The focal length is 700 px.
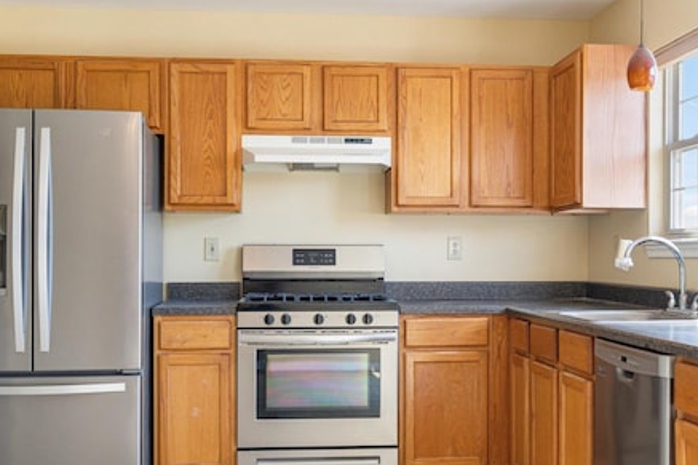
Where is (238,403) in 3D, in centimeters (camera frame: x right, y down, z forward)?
(-53, 83, 338)

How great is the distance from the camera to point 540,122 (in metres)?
3.80

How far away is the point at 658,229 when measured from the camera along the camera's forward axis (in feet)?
11.2

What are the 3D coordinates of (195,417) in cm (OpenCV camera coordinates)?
(-74, 90, 338)

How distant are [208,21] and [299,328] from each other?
1863 millimetres

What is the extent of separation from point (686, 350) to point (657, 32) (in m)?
2.00

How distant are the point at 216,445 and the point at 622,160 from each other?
2.42 meters

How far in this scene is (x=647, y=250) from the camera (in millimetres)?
3416

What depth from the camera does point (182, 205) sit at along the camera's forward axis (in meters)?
3.65

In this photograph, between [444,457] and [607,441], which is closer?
[607,441]

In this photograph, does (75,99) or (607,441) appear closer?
(607,441)

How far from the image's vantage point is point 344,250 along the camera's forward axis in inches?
155

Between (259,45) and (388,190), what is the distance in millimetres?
1128

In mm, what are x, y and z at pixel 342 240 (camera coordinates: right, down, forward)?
(-36, 46, 4016)

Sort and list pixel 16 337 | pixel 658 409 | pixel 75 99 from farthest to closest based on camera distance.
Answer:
1. pixel 75 99
2. pixel 16 337
3. pixel 658 409

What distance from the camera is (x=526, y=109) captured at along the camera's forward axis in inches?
150

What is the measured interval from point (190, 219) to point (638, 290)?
2.41 meters

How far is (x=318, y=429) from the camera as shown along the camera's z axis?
3388 millimetres

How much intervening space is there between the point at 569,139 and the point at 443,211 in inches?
29.5

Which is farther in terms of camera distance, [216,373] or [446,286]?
[446,286]

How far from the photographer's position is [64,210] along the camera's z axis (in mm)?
3124

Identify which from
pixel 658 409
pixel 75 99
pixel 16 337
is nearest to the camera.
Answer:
pixel 658 409

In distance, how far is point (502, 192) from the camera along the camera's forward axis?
3788 mm
